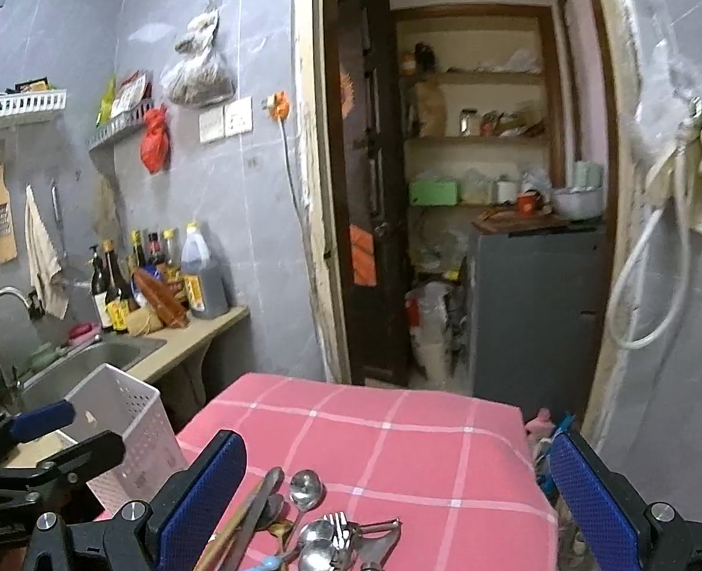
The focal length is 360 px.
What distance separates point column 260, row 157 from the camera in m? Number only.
0.821
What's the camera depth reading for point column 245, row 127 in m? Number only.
0.805
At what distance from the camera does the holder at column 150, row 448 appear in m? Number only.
0.300
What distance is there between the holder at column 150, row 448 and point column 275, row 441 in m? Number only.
0.172
